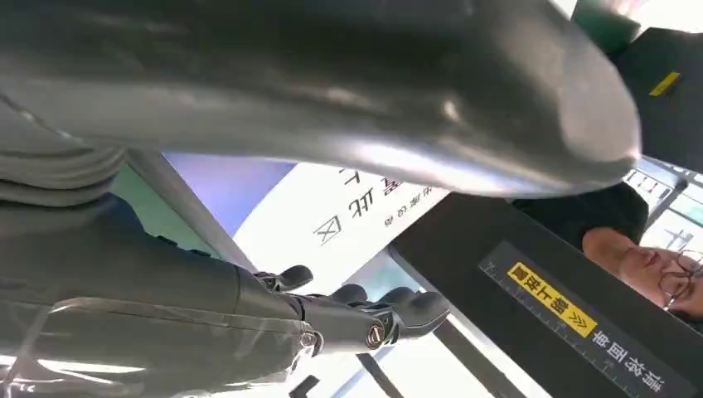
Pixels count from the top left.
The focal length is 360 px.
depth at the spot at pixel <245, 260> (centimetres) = 28.4
